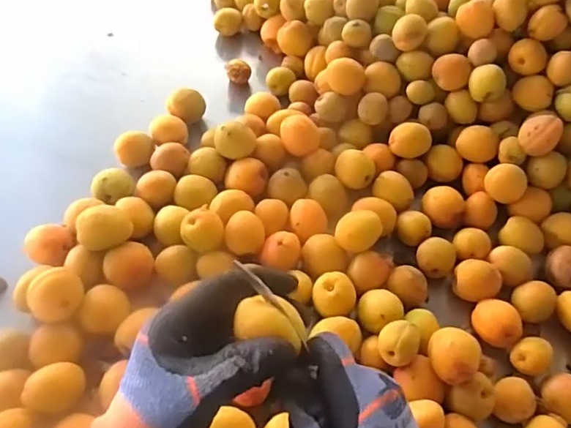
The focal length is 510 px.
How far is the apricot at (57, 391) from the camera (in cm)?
42.3
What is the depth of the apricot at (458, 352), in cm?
43.2
